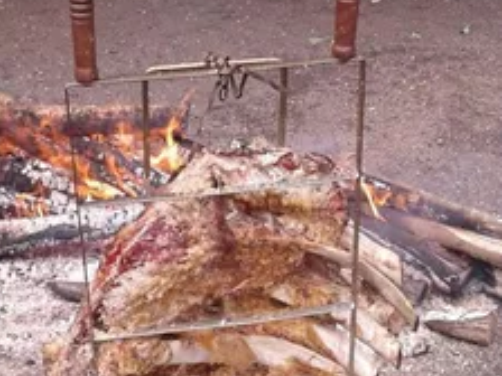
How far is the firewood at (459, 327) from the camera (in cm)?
413.3
